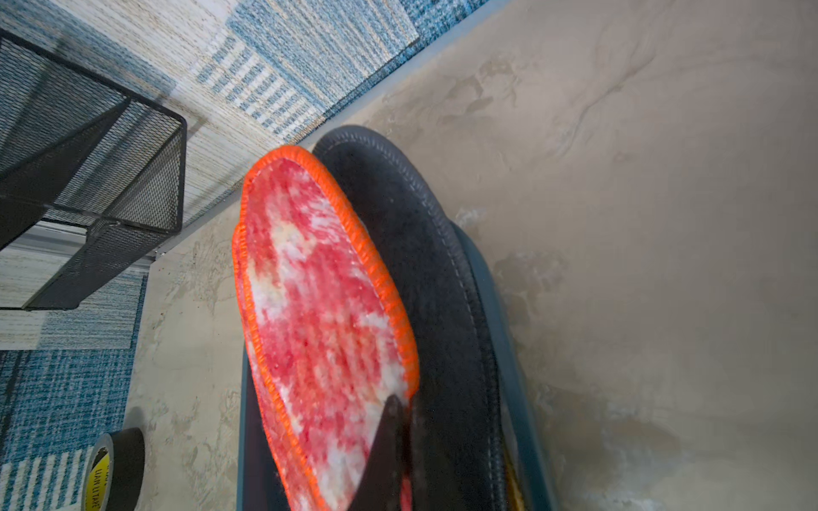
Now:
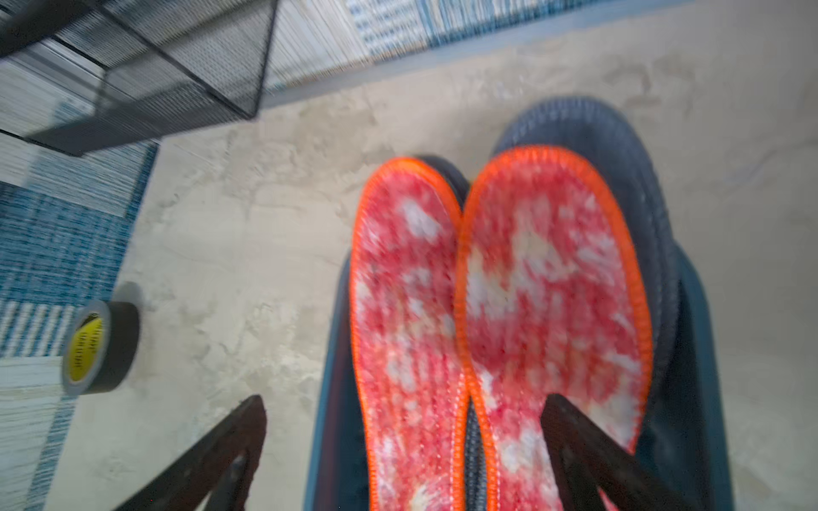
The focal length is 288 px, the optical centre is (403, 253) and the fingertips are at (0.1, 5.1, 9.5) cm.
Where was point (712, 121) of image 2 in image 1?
[534, 100]
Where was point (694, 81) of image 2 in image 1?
[513, 73]
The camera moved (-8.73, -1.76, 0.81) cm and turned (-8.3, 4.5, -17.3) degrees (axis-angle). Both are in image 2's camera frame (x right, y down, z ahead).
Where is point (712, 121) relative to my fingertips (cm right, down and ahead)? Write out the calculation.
Match in image 1: (534, 100)
Lens distortion: small
With the camera's turn undone = (534, 100) rotated by (8.3, -4.5, 17.3) degrees = (564, 96)
Disparity in x = 564 - 712 = -148 px
Pixels from centre = 564 - 403 = 161 px
Depth = (focal length * move right - pixels from centre * move ahead) / disparity = (288 * (-8.73) - 161 * 0.81) / (-148) = (-2514.24 - 130.41) / (-148) = -2644.65 / (-148) = 17.9 cm
Right of the camera: about 19.3 cm
Down from the camera: about -7.7 cm
Offset = (right, down, depth) - fingertips = (19.3, -7.7, 17.9) - (0.1, 5.1, 9.5) = (19.2, -12.8, 8.4) cm
Would closing now pinch that exact spot? no
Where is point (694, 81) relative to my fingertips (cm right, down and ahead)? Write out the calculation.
Match in image 1: (513, 73)
Lens distortion: small
With the camera's turn undone = (513, 73) rotated by (8.3, -4.5, 17.3) degrees = (555, 60)
Disparity in x = 555 - 694 = -139 px
Pixels from centre = 555 - 403 = 152 px
Depth = (focal length * move right - pixels from centre * move ahead) / disparity = (288 * (-8.73) - 152 * 0.81) / (-139) = (-2514.24 - 123.12) / (-139) = -2637.36 / (-139) = 19.0 cm
Right of the camera: about 19.3 cm
Down from the camera: about -10.7 cm
Offset = (right, down, depth) - fingertips = (19.3, -10.7, 19.0) - (0.1, 5.1, 9.5) = (19.2, -15.8, 9.5) cm
Would closing now pinch that exact spot? no
